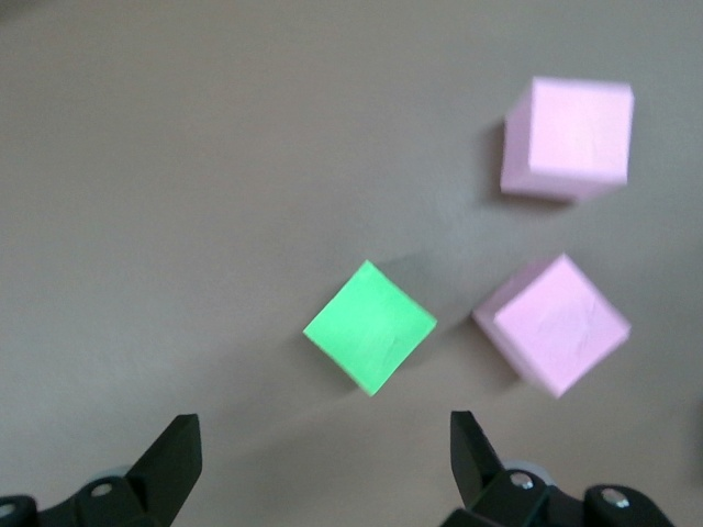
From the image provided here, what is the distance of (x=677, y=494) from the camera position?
1.015 ft

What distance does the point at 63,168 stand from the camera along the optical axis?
344 mm

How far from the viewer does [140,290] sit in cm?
33.4

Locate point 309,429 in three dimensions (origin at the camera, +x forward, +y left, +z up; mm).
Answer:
(322, 34, -125)

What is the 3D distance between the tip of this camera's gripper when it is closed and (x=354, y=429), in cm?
17.0

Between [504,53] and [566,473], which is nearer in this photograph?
[566,473]

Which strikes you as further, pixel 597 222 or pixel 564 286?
pixel 597 222

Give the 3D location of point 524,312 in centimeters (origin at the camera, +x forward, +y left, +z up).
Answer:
(26.7, -10.7, -3.0)

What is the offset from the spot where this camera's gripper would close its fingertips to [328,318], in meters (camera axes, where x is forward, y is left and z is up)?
(0.106, 0.005, 0.026)

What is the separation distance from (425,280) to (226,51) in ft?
0.810

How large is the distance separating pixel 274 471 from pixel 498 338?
0.637 feet

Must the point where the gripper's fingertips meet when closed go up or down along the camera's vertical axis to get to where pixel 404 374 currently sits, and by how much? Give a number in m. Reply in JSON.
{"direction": "down", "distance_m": 0.024}

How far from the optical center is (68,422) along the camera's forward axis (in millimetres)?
328

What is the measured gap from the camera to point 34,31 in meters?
0.355

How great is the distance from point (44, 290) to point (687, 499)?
515 mm

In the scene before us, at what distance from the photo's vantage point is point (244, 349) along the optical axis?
328 millimetres

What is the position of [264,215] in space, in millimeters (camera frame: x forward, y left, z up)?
(335, 71, 39)

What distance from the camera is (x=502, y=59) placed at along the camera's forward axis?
33.8 centimetres

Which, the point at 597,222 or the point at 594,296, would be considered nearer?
the point at 594,296

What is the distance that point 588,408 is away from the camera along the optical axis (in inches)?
12.47

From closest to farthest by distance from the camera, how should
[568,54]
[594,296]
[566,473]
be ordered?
[594,296] < [566,473] < [568,54]

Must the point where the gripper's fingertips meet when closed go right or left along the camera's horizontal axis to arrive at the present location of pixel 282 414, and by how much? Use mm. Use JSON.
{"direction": "left", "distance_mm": 43}

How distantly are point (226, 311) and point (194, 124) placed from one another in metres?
0.153

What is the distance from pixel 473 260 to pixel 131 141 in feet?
0.955

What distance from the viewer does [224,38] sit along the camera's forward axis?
34.7 cm

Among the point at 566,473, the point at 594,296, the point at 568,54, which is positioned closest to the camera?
the point at 594,296

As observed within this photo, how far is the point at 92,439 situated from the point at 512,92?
427mm
